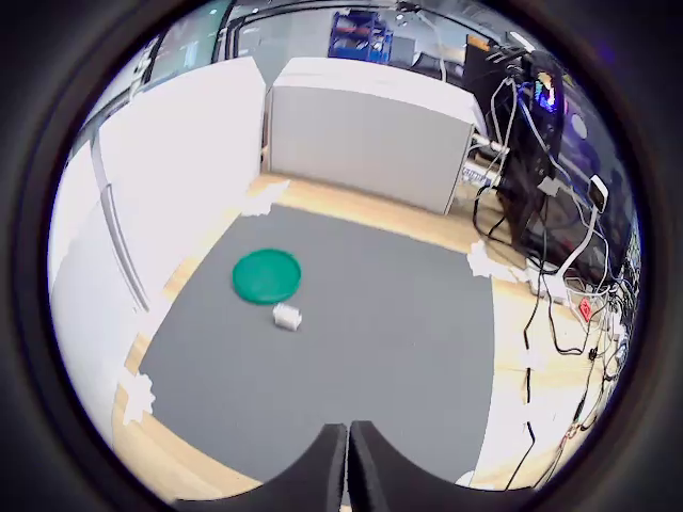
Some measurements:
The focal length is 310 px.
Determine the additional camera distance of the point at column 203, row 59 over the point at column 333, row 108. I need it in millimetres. 1295mm
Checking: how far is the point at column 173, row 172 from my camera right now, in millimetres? 276mm
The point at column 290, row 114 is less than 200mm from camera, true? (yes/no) no
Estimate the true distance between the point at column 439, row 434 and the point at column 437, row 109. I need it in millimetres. 428mm
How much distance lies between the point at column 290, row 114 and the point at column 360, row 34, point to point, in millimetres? 4203mm
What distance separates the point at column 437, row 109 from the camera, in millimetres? 370mm
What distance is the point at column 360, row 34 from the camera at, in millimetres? 3047mm
